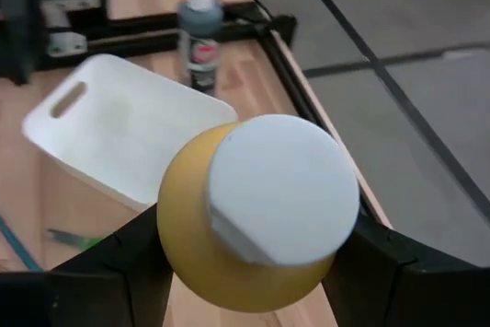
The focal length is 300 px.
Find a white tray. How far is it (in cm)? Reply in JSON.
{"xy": [115, 138], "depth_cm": 39.8}
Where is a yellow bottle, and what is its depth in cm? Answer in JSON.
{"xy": [258, 202], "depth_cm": 5.4}
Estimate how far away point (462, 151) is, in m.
1.523
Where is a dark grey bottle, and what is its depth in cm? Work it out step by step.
Location: (199, 10)
Opposite edges: (178, 45), (217, 45)
Apparent span = 217 - 178 = 39 px
Real span ≈ 4.6 cm
Depth = focal length * real span / apparent span = 300 * 4.6 / 39 = 35.4 cm
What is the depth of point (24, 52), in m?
0.222
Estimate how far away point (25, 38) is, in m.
0.226
